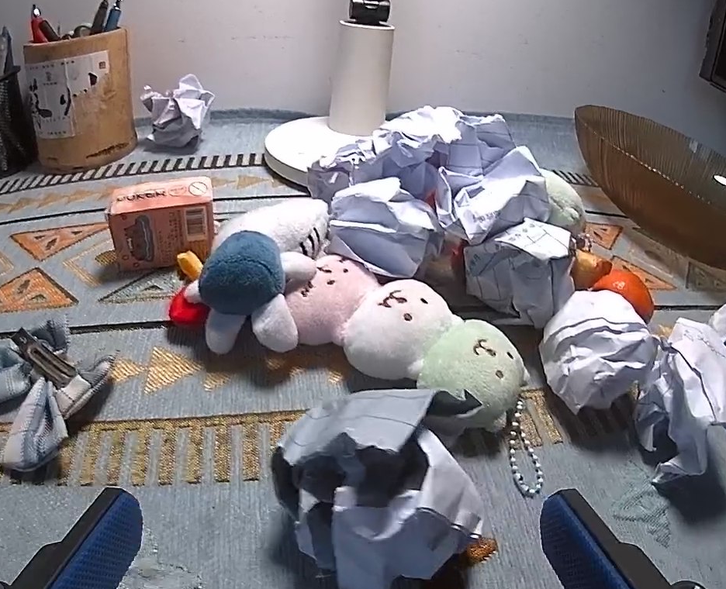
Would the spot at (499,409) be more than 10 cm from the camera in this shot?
yep
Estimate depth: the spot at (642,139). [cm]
47.0 cm
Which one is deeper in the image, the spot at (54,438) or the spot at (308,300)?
the spot at (308,300)
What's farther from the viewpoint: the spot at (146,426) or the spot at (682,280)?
the spot at (682,280)
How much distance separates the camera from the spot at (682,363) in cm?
16.4 cm
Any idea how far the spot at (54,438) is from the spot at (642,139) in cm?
59.9 cm
